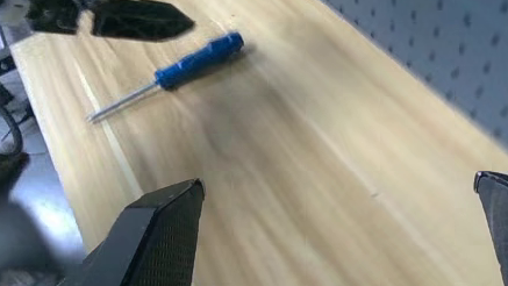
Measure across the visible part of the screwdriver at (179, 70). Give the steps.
Actual span ≈ 15.4 cm
Edges: (88, 119), (242, 38)
Span in pixels = √((242 − 88)² + (119 − 38)²) = 174 px
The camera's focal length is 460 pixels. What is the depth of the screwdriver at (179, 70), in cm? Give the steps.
Depth = focal length × actual span ÷ span in pixels = 460 × 15.4 ÷ 174 = 40.7 cm
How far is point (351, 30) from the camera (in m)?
0.429
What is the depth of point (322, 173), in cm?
33.9
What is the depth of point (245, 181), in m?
0.343
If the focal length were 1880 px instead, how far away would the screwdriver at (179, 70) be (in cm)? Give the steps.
Depth = focal length × actual span ÷ span in pixels = 1880 × 15.4 ÷ 174 = 166.4 cm
